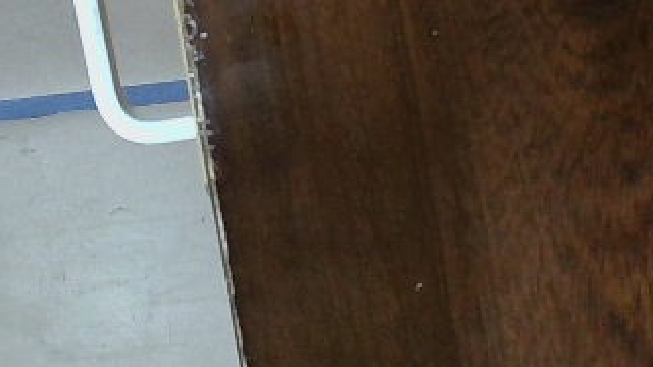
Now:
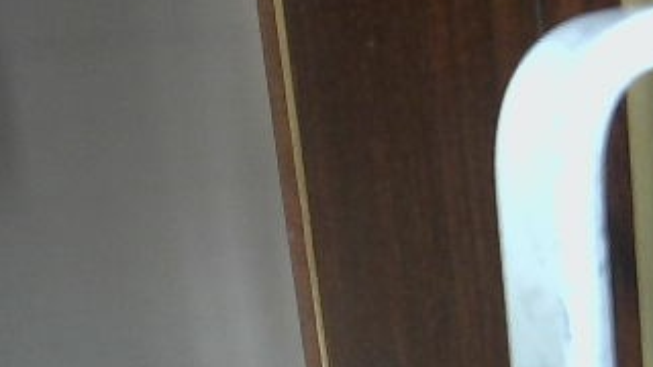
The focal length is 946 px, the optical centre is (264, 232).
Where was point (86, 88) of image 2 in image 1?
out of view
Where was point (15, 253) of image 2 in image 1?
out of view
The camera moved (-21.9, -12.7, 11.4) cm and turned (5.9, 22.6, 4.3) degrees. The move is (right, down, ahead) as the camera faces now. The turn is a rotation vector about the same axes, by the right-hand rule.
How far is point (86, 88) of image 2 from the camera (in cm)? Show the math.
Match in image 1: out of view, so can't triangulate
Estimated depth ≈ 25.0 cm
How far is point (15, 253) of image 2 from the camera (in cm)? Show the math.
Match in image 1: out of view, so can't triangulate
Estimated depth ≈ 24.8 cm
